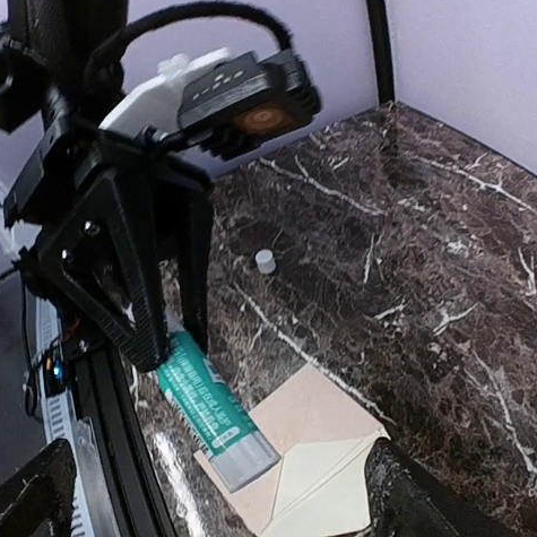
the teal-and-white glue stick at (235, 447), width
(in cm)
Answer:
2.1
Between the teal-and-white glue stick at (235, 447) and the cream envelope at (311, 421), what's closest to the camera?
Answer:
teal-and-white glue stick
